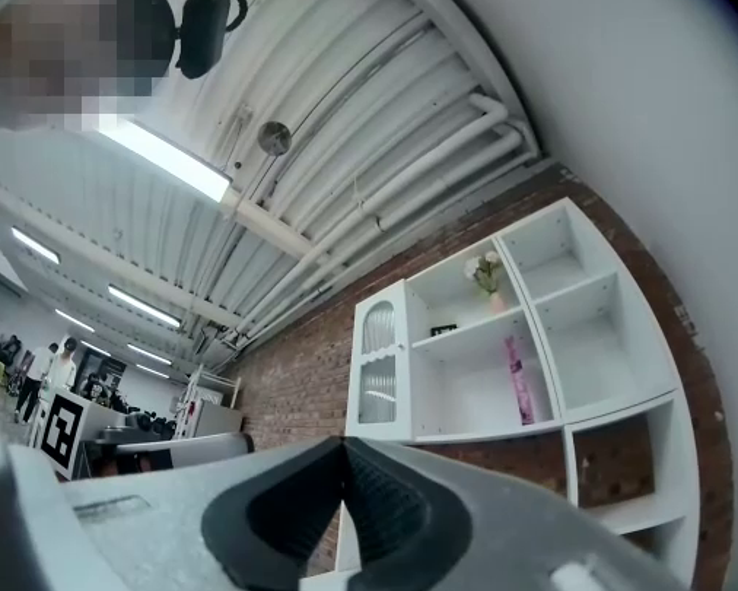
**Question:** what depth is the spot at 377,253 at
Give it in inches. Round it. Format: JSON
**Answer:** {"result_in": 70}

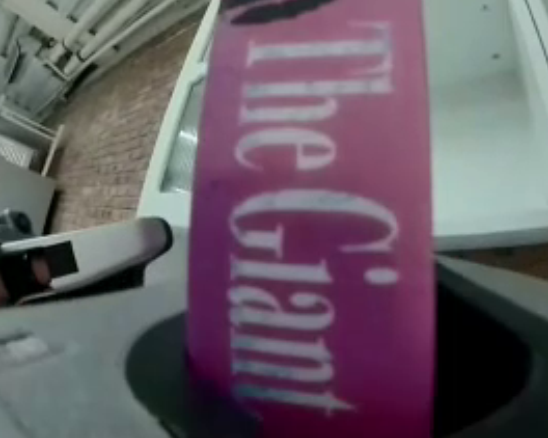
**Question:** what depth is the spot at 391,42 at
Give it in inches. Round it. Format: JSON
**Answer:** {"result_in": 2}

